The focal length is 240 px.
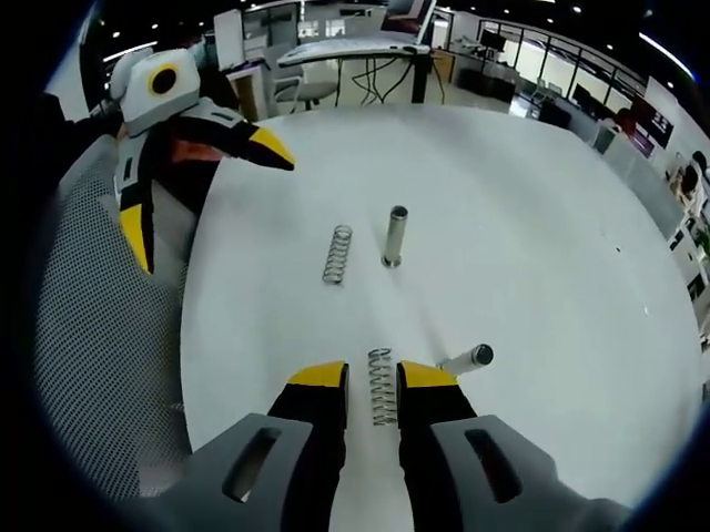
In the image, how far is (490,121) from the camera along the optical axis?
17.17 inches

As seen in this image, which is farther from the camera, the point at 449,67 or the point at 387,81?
the point at 449,67

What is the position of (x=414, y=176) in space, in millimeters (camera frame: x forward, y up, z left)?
(271, 103, -61)

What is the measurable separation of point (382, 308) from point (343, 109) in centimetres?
43.3

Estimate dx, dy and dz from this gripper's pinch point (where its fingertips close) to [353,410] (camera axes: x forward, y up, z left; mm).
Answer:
(5, -36, 11)

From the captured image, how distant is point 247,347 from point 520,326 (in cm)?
22.0

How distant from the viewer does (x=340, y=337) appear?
16.1 centimetres

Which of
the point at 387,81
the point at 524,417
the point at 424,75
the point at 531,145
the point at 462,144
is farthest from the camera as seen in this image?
the point at 387,81

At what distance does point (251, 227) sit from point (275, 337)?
121 mm

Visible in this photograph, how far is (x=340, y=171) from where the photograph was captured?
275 millimetres

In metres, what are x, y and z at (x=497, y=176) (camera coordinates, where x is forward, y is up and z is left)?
(0.286, 0.122, -0.193)

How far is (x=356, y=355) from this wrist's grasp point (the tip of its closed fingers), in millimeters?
30

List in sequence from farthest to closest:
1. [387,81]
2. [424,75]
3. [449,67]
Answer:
[449,67]
[387,81]
[424,75]

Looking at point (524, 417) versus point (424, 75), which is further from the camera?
point (424, 75)

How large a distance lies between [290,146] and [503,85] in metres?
5.304

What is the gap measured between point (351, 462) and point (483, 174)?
353 millimetres

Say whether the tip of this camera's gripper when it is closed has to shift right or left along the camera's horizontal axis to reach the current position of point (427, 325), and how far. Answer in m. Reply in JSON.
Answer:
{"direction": "right", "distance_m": 0.043}

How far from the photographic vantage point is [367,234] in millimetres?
216

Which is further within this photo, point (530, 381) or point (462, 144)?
point (462, 144)

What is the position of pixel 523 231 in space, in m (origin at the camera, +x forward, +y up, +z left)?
(0.225, 0.034, -0.182)

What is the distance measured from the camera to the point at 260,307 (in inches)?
6.77

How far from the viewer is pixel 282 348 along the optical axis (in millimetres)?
154

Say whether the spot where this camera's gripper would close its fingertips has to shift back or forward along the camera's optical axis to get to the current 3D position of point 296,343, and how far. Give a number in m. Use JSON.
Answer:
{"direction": "forward", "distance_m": 0.031}

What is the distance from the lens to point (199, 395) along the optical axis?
0.411 feet

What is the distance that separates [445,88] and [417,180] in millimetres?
4657

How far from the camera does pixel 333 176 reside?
0.881ft

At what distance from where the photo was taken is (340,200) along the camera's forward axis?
24.3 centimetres
